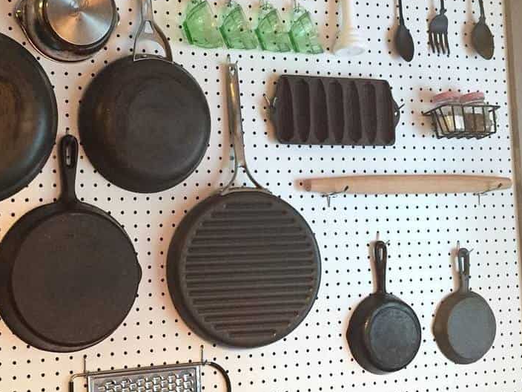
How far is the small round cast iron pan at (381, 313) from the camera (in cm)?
157.6
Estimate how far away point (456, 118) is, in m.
1.658
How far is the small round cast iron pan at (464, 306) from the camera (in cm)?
165.9
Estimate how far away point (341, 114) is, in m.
1.579
